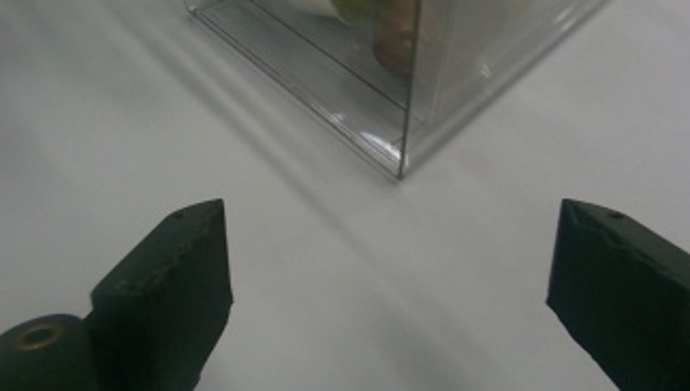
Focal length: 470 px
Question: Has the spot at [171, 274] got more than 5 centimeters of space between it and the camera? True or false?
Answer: True.

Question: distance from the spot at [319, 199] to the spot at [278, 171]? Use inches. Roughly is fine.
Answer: 1 inch.

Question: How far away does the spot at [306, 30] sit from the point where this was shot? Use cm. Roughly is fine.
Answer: 24 centimeters.

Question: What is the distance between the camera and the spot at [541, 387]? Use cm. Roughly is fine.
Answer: 15 centimeters.

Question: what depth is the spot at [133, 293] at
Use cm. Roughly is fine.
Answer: 6 centimeters.

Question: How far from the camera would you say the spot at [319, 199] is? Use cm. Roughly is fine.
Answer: 19 centimeters.

